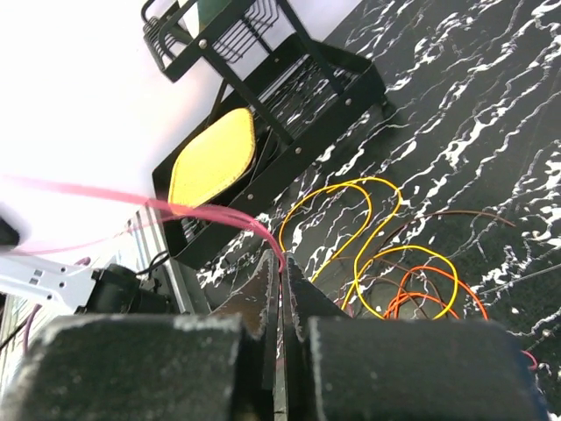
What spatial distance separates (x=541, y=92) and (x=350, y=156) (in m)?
0.232

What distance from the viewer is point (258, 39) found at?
64.8 centimetres

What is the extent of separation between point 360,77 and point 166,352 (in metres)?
0.482

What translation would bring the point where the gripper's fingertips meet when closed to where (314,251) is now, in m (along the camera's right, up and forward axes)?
(0.042, -0.030, 0.309)

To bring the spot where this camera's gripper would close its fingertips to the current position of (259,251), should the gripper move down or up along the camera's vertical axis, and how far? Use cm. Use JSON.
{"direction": "down", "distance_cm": 3.6}

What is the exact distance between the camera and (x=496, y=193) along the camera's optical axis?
0.358 metres

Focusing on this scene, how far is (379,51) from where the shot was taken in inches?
22.31

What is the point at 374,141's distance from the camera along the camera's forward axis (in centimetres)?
48.4

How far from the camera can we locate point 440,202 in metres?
0.389

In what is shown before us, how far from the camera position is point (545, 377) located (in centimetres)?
27.3

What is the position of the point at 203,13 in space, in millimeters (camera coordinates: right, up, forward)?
(-101, 253, 429)

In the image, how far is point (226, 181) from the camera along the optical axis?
545 millimetres

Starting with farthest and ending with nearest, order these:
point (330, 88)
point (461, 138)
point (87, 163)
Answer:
point (87, 163) > point (330, 88) > point (461, 138)

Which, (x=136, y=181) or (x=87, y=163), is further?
(x=136, y=181)

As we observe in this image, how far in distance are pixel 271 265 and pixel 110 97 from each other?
0.630 m

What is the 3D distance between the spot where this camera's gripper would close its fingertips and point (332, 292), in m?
0.282

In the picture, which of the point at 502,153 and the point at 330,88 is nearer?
the point at 502,153

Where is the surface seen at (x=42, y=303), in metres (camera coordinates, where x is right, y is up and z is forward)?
(-0.293, -0.108, 0.412)

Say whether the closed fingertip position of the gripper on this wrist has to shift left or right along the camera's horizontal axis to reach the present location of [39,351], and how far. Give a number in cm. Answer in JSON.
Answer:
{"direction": "left", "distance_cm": 2.1}

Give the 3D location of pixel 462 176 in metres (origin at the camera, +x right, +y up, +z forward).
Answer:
(0.203, 0.043, 0.388)

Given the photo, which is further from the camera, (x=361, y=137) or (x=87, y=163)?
(x=87, y=163)

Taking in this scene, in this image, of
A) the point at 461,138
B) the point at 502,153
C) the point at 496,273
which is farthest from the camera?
the point at 461,138

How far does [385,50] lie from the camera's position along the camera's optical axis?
1.836 ft

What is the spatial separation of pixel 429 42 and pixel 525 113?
20.5 centimetres

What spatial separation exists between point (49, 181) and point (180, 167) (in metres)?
0.258

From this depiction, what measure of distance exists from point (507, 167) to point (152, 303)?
505 mm

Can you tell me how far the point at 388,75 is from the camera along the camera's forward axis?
529 millimetres
